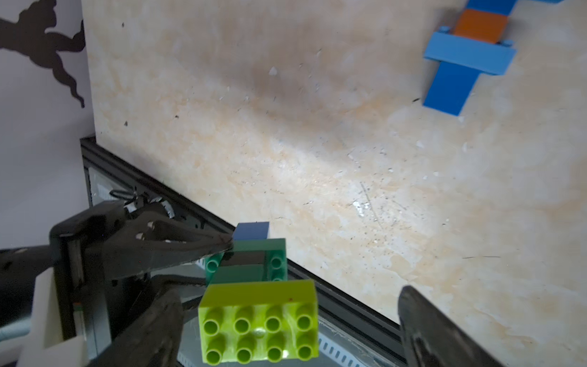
the lime brick located at (258, 328)-the spot at pixel (544, 315) closer to camera	the lime brick located at (258, 328)
the spot at pixel (563, 92)-the spot at pixel (278, 307) closer to camera	the spot at pixel (278, 307)
the spot at pixel (451, 258)-the spot at pixel (160, 55) closer to camera	the spot at pixel (451, 258)
